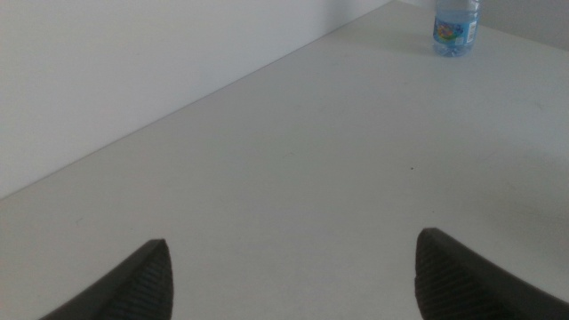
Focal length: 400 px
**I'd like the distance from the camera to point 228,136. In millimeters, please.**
583 mm

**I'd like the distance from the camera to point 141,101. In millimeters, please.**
606 mm

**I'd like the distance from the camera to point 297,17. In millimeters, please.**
707 mm

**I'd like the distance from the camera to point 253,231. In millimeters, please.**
451 mm

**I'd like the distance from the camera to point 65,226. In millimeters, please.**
496 mm

